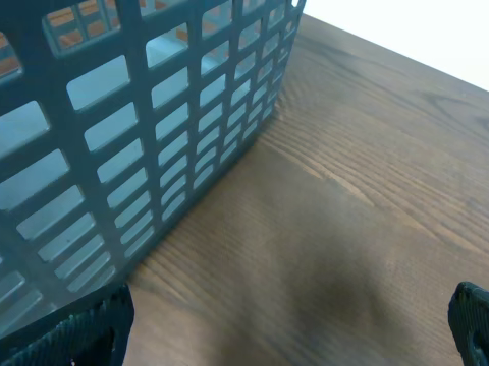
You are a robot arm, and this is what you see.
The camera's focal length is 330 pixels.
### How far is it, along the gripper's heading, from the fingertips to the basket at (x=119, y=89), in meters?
0.064

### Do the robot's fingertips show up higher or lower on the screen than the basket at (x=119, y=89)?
lower

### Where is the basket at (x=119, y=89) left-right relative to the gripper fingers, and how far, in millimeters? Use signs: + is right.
-67

